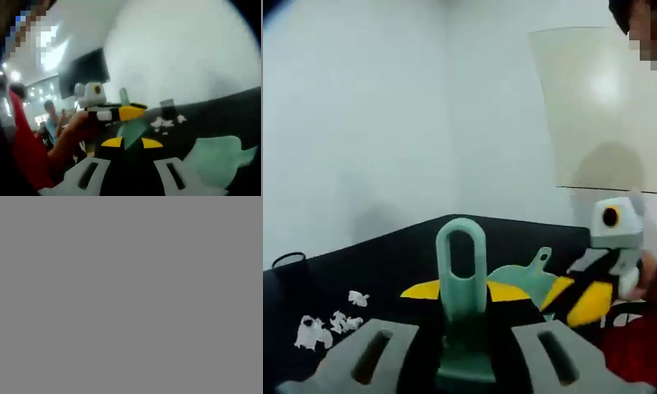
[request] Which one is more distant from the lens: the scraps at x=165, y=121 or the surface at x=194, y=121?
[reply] scraps at x=165, y=121
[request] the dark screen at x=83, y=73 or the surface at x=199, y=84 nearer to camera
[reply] surface at x=199, y=84
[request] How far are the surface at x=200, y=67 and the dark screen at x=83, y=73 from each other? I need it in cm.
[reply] 97.8
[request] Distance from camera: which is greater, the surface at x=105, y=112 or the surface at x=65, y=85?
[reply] surface at x=65, y=85
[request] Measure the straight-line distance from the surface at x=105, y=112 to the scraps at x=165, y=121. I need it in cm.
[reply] 33.5
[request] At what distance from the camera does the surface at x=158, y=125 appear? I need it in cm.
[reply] 39.2
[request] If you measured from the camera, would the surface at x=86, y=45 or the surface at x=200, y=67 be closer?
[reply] surface at x=200, y=67
